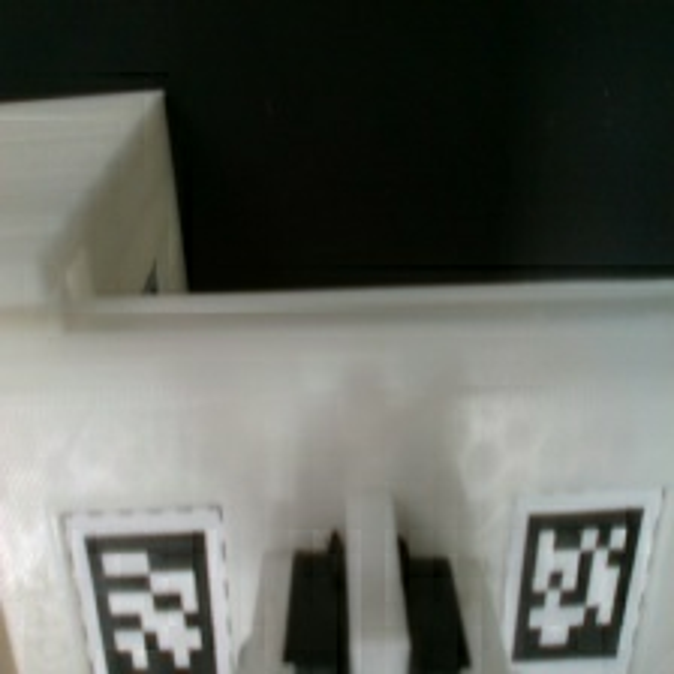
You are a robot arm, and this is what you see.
- the spot at pixel (470, 540) camera distance: 7.5cm.
- depth to the spot at pixel (534, 91): 11.8cm.
- depth at the spot at pixel (236, 200): 12.3cm.
- front-most of the spot at pixel (16, 82), the spot at pixel (398, 476): The spot at pixel (398, 476).
